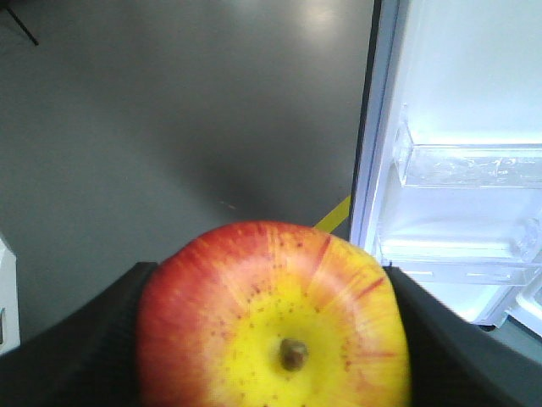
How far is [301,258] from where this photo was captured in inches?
3.94

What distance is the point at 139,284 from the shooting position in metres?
0.10

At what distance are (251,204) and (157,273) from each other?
1.34 metres

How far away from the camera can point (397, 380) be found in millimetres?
90

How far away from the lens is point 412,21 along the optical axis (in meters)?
0.45

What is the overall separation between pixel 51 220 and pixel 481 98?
1390 mm

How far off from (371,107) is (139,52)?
6.099 feet

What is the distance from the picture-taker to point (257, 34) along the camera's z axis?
2.17 meters

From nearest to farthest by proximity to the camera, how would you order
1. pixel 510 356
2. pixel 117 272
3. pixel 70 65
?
1. pixel 510 356
2. pixel 117 272
3. pixel 70 65

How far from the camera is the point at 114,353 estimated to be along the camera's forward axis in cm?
8.3

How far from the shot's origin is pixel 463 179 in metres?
0.56

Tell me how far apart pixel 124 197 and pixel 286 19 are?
1347 millimetres

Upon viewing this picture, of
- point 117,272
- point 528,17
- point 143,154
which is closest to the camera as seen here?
point 528,17

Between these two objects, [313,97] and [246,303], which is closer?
[246,303]

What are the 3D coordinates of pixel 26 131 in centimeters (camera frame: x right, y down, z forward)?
(-103.3, -24.3, 178.6)

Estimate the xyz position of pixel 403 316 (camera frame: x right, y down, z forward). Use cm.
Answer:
(3.1, 3.0, 9.8)

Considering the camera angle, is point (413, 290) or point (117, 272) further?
point (117, 272)

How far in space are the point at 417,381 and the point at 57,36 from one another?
8.838ft

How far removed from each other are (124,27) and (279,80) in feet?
3.39

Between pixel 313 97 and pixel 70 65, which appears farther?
pixel 70 65

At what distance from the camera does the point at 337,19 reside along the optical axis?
2.21 m

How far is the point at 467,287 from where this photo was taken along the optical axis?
94.4 cm

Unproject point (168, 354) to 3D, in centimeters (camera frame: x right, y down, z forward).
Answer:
(-2.1, 3.5, 8.8)
